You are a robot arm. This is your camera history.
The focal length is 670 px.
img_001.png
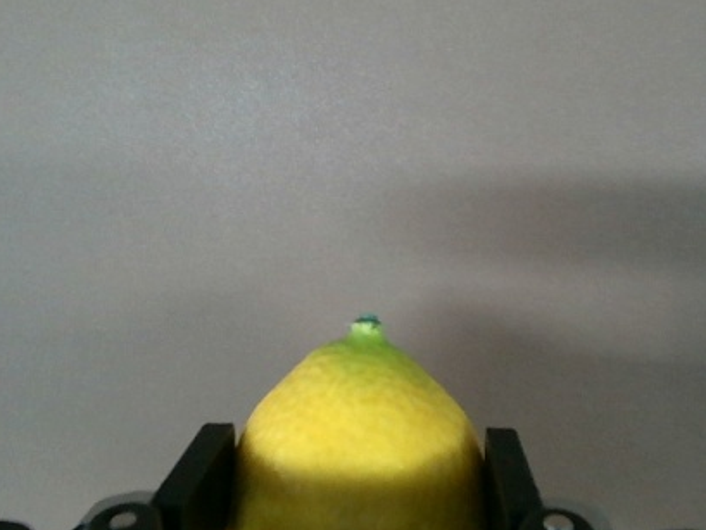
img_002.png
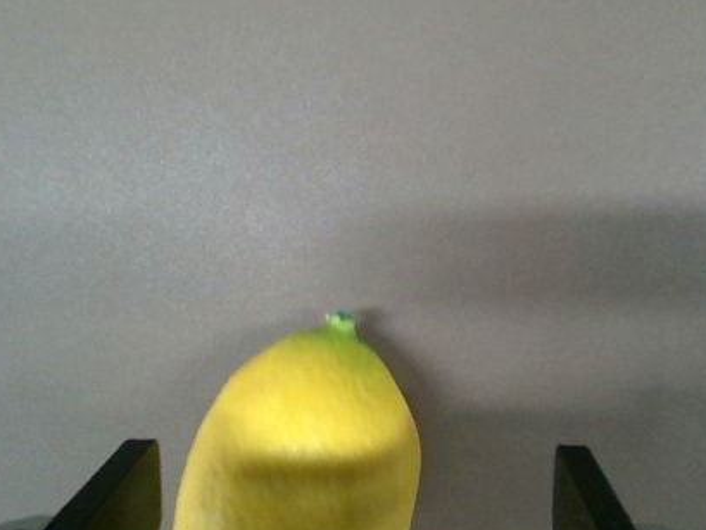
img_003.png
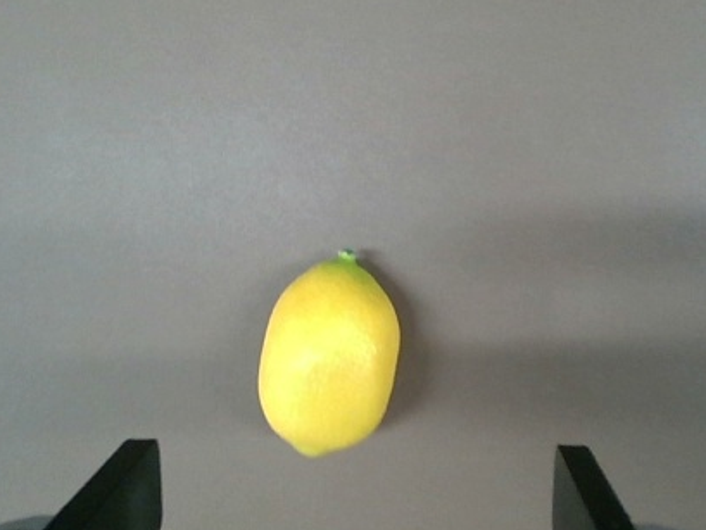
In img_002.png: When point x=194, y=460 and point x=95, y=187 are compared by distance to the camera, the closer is point x=194, y=460.
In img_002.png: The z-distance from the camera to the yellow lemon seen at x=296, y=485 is 0.16 metres.
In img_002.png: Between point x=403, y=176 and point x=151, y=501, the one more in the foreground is point x=151, y=501.
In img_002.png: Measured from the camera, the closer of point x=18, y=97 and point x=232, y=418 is point x=232, y=418.
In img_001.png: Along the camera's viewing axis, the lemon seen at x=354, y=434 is 0.14 metres out.
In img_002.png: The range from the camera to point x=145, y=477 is 0.15 metres.
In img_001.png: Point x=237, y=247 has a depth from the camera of 0.26 metres.
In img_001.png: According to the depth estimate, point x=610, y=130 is 0.23 metres from the camera.
